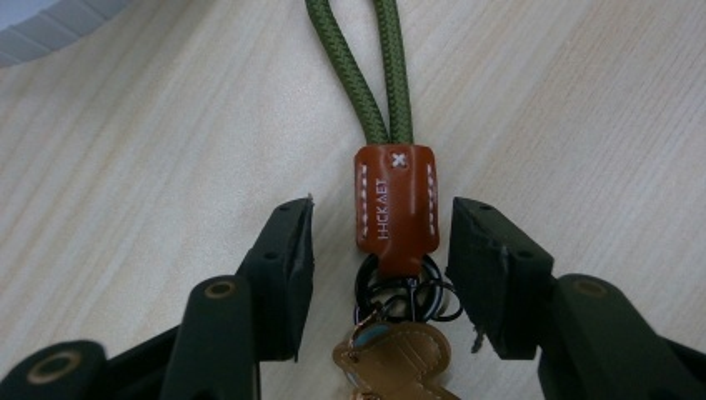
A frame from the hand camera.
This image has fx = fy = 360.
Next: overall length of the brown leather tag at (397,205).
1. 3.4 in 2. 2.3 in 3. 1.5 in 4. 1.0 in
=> 3
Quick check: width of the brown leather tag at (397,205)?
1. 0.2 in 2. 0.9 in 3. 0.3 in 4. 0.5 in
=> 2
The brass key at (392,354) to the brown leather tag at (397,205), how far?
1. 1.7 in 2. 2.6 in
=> 1
